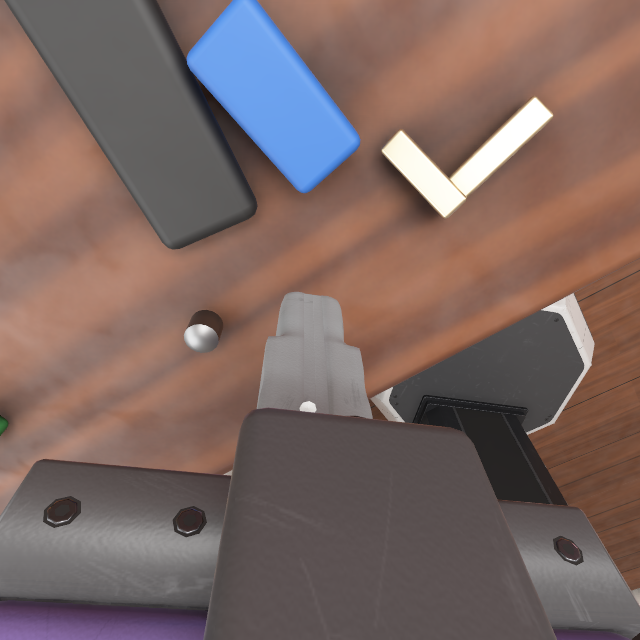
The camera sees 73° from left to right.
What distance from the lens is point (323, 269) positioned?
10.63 inches

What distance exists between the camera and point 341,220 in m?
0.25

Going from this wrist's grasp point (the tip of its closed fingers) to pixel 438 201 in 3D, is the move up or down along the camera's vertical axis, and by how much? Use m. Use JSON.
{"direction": "up", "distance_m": 0.063}

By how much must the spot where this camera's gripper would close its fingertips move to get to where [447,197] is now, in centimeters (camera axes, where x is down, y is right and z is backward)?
(-6.4, 7.0, -5.9)

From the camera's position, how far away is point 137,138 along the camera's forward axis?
0.21 meters

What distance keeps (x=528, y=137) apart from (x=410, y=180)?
0.06m

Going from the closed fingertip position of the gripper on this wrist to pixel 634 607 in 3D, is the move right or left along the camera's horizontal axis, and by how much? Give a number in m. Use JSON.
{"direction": "right", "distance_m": 0.052}

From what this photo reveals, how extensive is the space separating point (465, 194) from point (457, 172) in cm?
1.2

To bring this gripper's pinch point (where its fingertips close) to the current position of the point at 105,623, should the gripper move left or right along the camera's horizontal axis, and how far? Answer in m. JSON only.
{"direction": "left", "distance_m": 0.020}

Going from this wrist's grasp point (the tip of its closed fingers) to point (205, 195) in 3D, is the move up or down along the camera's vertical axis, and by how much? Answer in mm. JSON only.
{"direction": "up", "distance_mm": 68}

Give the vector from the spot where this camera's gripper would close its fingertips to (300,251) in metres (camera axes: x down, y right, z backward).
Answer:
(-0.044, -0.007, -0.105)

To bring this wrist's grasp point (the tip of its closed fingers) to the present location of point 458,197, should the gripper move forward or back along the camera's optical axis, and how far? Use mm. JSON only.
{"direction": "forward", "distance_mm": 58}

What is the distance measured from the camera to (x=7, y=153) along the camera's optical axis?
23.0 centimetres

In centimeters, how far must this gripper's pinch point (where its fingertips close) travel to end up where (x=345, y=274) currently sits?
12.0

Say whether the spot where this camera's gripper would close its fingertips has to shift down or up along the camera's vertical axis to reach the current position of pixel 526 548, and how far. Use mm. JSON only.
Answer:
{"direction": "down", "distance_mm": 35}

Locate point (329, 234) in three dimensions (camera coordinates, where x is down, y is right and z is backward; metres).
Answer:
(-0.052, 0.006, -0.258)

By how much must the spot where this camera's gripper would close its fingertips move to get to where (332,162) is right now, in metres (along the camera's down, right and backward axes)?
(-0.079, 0.011, -0.050)

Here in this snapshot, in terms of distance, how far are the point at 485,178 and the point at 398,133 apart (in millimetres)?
52

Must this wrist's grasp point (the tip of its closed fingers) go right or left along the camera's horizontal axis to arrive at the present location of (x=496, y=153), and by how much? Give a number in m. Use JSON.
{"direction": "right", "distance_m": 0.096}

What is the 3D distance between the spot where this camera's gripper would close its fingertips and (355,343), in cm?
14.6
